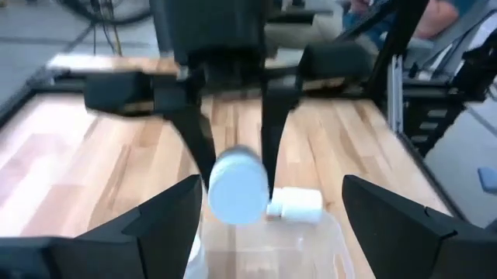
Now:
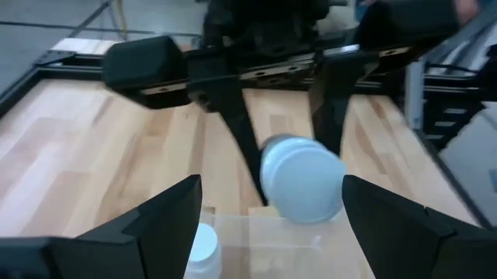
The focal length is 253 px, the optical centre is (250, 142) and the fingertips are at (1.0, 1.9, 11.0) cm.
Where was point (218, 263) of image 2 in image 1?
[203, 265]
